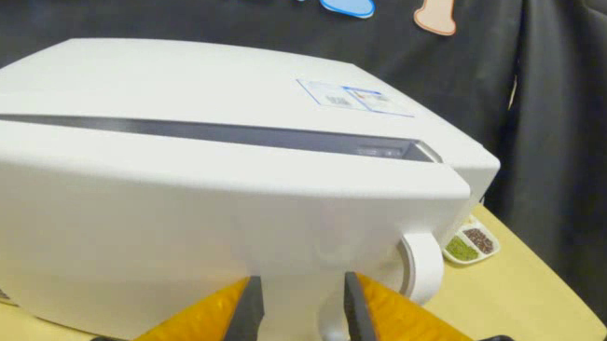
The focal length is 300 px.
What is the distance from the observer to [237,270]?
0.452ft

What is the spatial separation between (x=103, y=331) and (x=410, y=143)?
0.298m

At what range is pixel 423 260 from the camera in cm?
14.2

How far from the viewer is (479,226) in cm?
54.2

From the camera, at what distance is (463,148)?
200 mm

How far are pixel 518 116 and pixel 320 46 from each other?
715 mm

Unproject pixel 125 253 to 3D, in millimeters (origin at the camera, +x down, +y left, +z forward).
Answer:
(46, 83, 117)

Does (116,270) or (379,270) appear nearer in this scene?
(116,270)

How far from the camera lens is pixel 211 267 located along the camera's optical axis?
0.436 feet

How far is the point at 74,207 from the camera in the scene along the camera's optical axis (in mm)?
96

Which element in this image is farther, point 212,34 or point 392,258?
point 212,34

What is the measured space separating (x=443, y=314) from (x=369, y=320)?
13.89 inches

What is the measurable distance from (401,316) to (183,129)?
13.8 cm

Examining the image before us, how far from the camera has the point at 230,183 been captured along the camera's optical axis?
0.345ft

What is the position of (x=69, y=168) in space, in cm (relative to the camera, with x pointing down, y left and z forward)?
(0.1, 8.7, 8.6)

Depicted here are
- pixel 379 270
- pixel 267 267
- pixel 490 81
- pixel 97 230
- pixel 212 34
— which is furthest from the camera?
pixel 490 81

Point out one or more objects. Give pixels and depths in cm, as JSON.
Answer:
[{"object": "door", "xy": [193, 241], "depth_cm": 11.9}]

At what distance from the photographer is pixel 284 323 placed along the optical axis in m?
0.197
